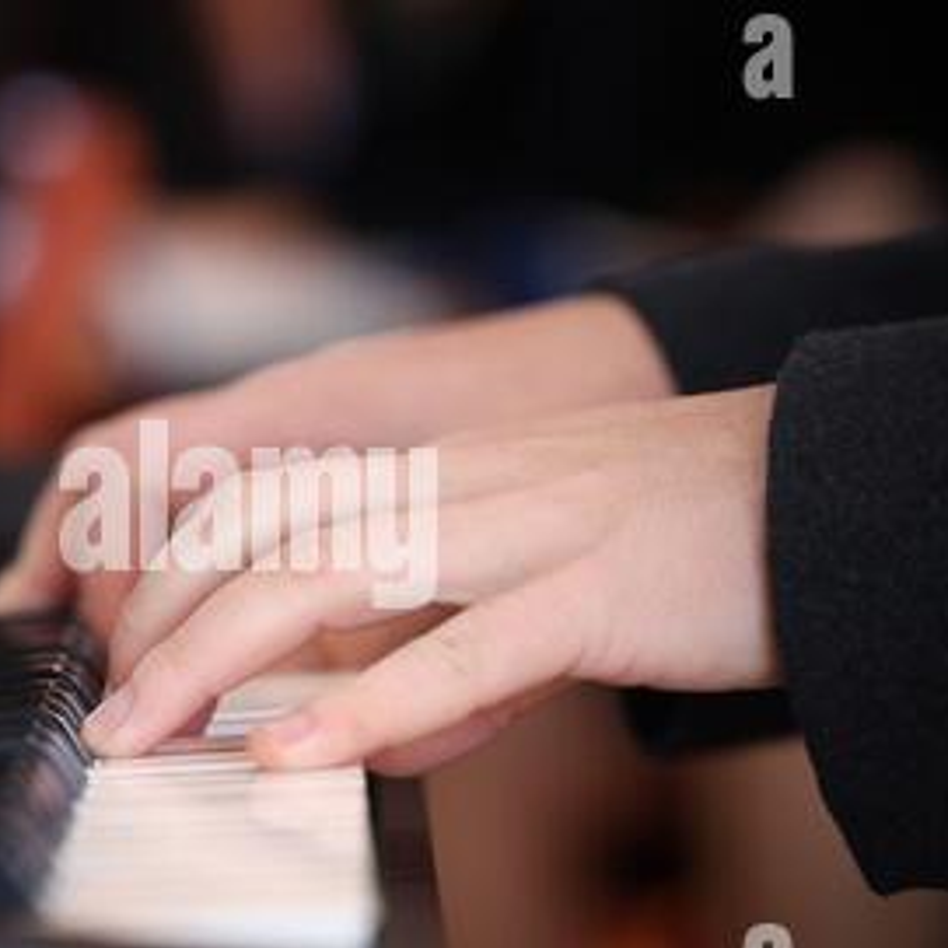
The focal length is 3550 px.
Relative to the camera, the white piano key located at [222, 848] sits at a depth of 0.57 meters.
